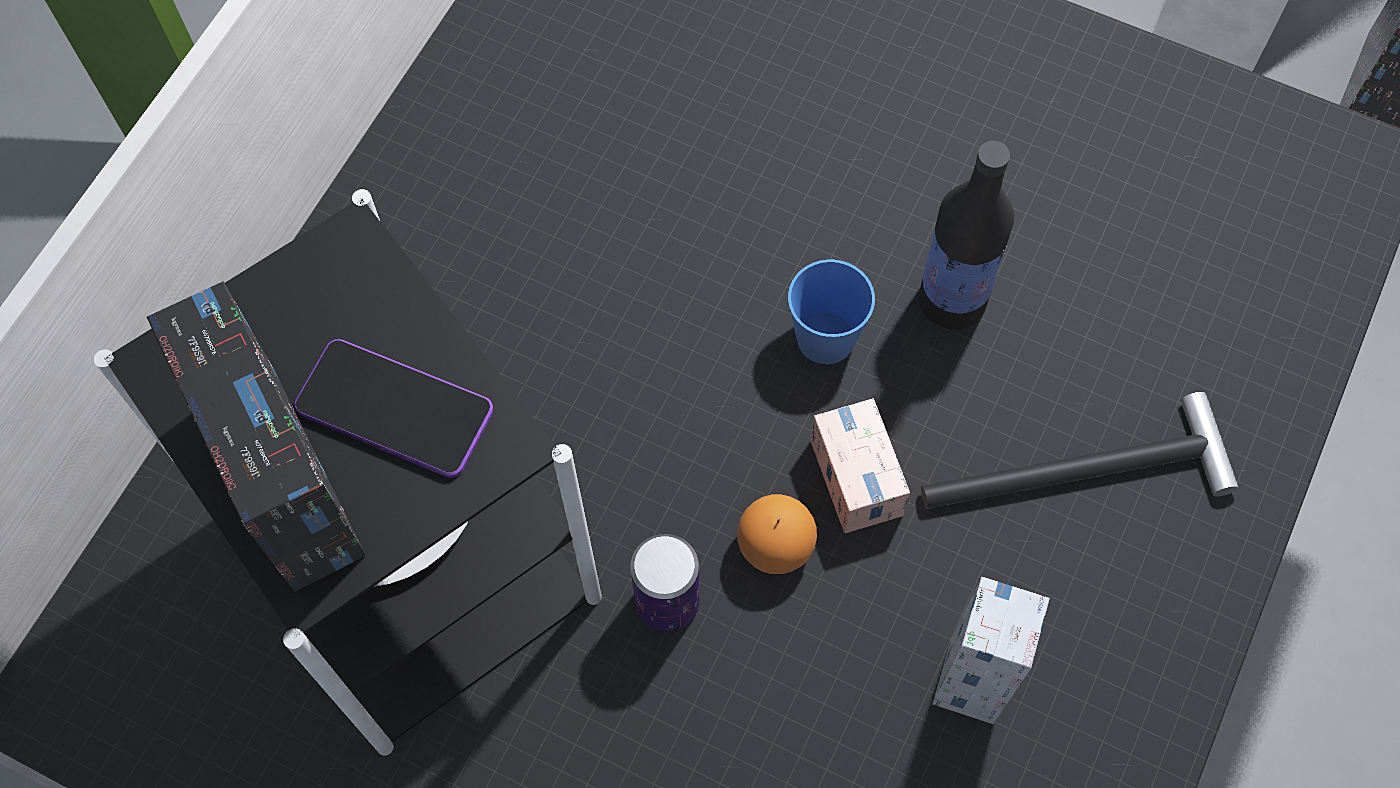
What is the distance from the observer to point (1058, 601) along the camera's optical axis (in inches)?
67.92

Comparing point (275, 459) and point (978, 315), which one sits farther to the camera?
point (978, 315)

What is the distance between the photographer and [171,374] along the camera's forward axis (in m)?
1.399

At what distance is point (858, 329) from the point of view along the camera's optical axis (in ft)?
5.733

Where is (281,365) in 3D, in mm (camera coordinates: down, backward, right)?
(-24, -1401, -350)

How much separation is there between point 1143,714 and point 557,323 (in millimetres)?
744

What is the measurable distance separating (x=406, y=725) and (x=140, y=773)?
0.266 m

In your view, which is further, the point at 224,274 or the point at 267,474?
the point at 224,274

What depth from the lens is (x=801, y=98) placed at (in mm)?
1977

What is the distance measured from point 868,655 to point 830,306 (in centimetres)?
39.0

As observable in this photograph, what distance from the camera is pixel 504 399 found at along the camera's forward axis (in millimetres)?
1387

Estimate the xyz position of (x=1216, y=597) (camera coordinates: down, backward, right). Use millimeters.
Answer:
(209, -1726, 532)

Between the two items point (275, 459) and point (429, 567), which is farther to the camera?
point (429, 567)

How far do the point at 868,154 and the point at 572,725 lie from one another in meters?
0.740

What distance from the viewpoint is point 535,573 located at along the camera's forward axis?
1736mm

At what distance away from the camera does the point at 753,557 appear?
169.3 centimetres

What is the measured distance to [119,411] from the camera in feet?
5.594
